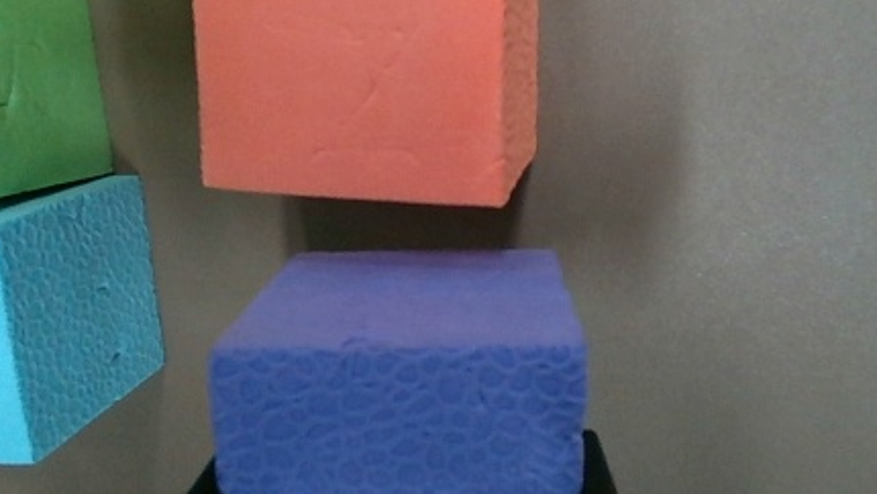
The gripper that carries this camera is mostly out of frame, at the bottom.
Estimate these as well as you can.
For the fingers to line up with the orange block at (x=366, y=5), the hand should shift 8 mm to the left.
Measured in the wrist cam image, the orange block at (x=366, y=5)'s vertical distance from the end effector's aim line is 98 mm up.
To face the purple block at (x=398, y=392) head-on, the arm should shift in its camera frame up.
